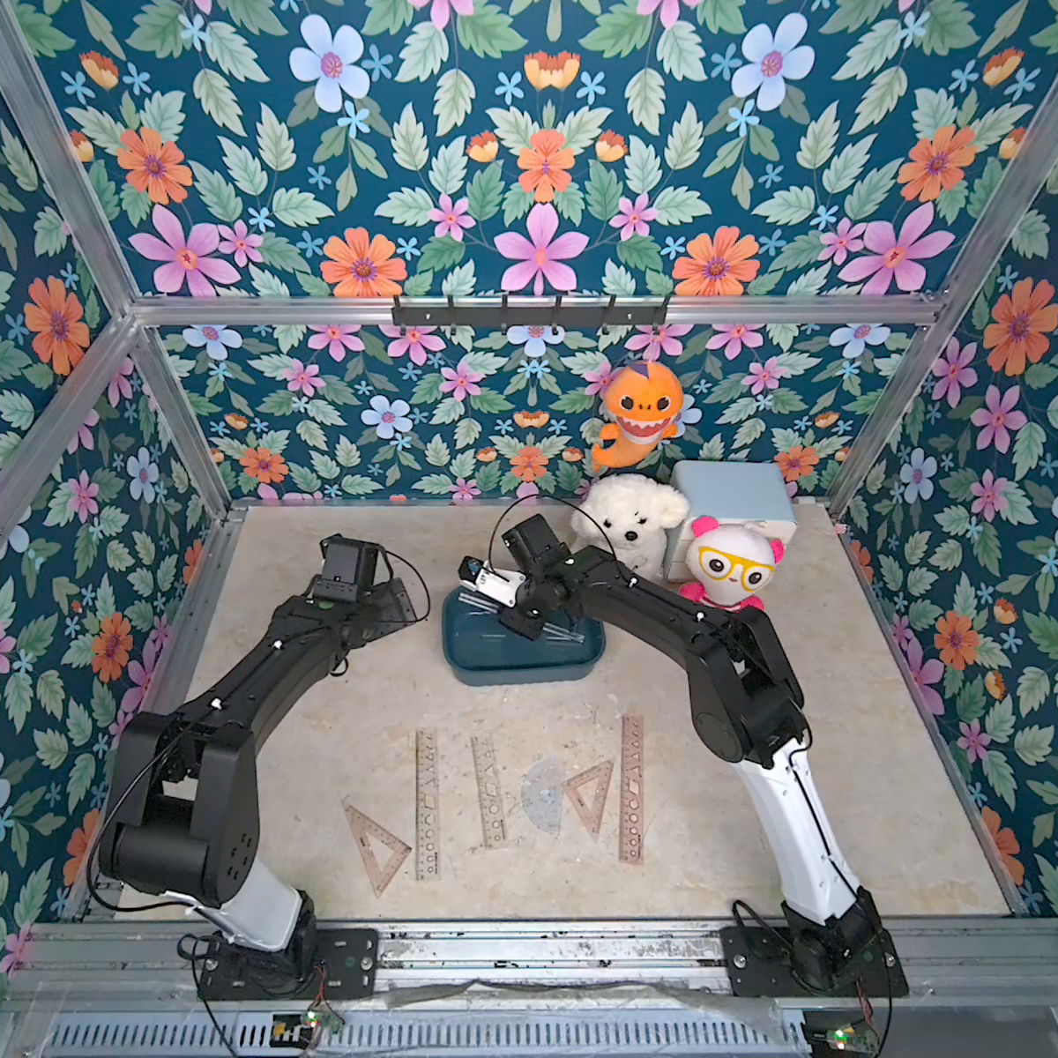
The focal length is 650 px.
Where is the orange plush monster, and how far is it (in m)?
(644, 400), 0.986 m
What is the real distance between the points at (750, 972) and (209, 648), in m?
0.872
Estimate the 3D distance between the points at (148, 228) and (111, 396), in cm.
24.0
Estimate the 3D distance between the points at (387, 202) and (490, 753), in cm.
76.1
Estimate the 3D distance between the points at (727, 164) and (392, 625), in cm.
72.3
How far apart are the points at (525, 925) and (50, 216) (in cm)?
106.6
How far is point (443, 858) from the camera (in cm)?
83.4
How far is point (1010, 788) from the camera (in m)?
0.862
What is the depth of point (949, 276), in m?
0.922
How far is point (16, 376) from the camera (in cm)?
75.9
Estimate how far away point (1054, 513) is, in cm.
79.5
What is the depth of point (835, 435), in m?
1.154
